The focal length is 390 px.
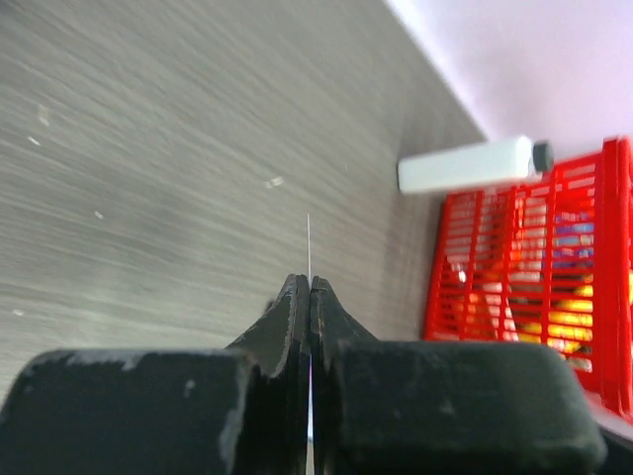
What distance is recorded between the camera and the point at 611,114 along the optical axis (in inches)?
27.87

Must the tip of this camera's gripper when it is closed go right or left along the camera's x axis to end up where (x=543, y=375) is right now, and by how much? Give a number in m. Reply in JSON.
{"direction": "right", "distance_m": 0.023}

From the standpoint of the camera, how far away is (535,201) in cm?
51.6

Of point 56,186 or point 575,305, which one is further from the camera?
point 575,305

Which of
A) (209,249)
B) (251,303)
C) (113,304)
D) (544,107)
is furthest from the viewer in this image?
(544,107)

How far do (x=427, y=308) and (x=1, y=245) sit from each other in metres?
0.502

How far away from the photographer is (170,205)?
0.291m

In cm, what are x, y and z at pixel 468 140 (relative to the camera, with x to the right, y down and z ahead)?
(28.3, -18.7, 72.5)

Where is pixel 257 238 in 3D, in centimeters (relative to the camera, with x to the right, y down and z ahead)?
(-5.4, -0.1, 35.0)

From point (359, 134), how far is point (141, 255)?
0.299m

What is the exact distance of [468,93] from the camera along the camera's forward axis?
718mm

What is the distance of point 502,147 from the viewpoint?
43.5 cm

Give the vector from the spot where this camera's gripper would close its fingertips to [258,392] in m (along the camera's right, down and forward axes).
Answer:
(-0.003, -0.002, -0.109)

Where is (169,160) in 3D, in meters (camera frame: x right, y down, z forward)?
(-0.112, -0.060, 0.292)

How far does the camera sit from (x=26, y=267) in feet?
0.735

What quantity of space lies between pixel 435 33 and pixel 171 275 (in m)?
0.559

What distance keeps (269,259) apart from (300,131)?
137 millimetres

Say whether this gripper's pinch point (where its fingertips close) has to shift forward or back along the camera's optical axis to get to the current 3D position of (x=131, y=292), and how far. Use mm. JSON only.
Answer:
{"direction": "forward", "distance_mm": 118}

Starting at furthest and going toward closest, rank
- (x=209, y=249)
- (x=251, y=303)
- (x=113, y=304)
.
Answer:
(x=251, y=303), (x=209, y=249), (x=113, y=304)

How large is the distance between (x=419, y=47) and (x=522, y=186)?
266 millimetres

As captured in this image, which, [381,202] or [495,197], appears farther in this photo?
[495,197]

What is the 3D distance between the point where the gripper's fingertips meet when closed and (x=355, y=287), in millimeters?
309

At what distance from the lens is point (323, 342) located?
84 millimetres

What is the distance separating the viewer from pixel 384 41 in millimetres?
523

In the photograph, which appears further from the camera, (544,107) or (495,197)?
(544,107)

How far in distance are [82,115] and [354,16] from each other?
1.175 feet

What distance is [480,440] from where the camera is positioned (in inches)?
1.16
